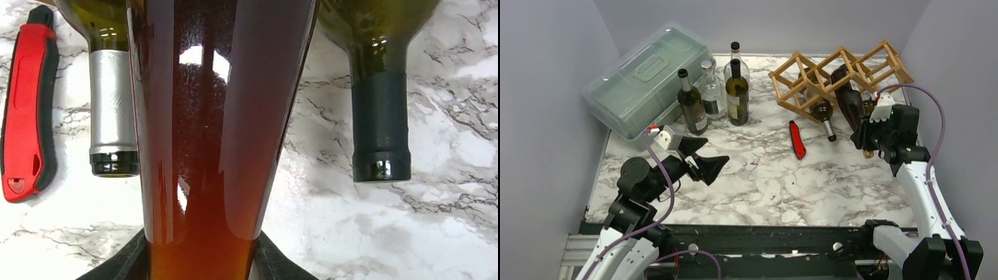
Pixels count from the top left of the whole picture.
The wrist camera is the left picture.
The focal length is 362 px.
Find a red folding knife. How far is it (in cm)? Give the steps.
Pixel: (27, 102)
Edge pixels: (27, 198), (31, 11)
Apparent size = sqrt((31 - 27)**2 + (198 - 11)**2) = 187 px
Actual size ~ 15.5 cm
Distance = focal length * actual size / apparent size = 362 * 15.5 / 187 = 30.0 cm
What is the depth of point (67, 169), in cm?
29.3
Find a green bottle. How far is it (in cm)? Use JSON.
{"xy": [102, 28], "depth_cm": 19.8}
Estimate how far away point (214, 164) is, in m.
0.106
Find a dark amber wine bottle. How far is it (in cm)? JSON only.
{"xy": [209, 102], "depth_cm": 10.1}
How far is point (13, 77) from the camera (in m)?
0.280
